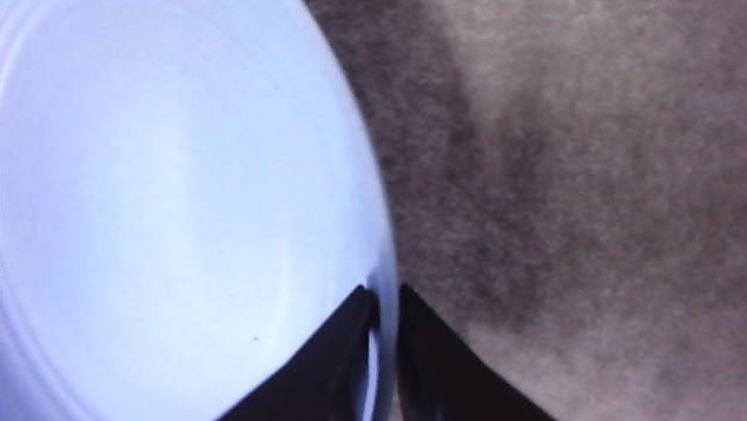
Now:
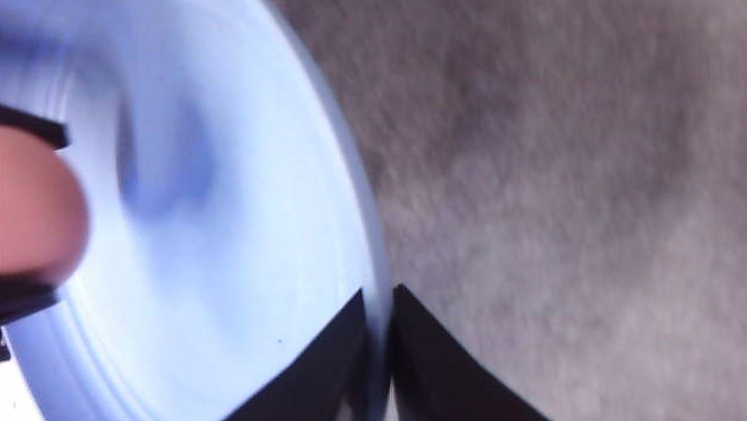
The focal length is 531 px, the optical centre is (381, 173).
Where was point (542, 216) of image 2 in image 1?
hidden
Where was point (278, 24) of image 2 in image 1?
moved
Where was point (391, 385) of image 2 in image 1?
on the gripper
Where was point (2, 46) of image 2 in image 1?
out of view
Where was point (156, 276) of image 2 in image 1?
out of view
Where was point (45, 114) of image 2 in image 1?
out of view
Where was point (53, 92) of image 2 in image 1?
out of view
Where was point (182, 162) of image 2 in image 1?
out of view
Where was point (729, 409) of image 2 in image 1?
out of view
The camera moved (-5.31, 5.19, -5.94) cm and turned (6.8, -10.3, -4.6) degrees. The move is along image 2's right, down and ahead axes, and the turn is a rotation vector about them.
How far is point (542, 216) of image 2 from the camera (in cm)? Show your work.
In image 1: hidden, so can't triangulate
Depth by eye ≈ 19.6 cm
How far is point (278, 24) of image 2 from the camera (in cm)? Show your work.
In image 1: it moved, so can't triangulate
Depth by eye ≈ 9.9 cm
